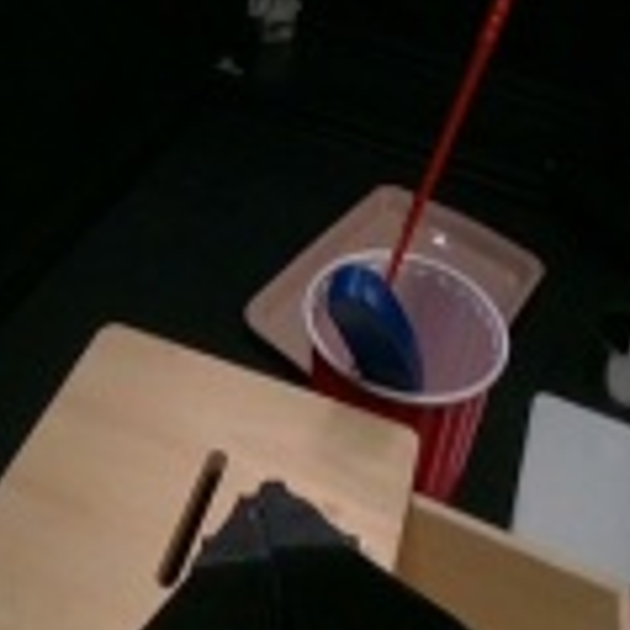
Input: How far is the surface at column 611, row 600 from me, looking through this camera (millimeters)? No need to be exact.
Output: approximately 319mm
Input: From the camera's point of view, is the surface at column 145, row 235 more than 1000mm away? Write 1 for yes and 0 for no.
Output: 0
Input: What is the distance between the camera and the surface at column 563, row 92 (millimeters)? No need to be exact.
Output: approximately 947mm
Input: How far into the scene is the surface at column 442, row 60, counting from the camera (millimeters)? No need to be exact.
Output: approximately 966mm
Input: Is the surface at column 82, row 452 more than 200mm from where the picture was taken? Write 1 for yes and 0 for no.
Output: 1
Input: At what distance from the camera does the surface at column 97, row 219 appear (millimeters)? No need to be exact.
Output: approximately 648mm
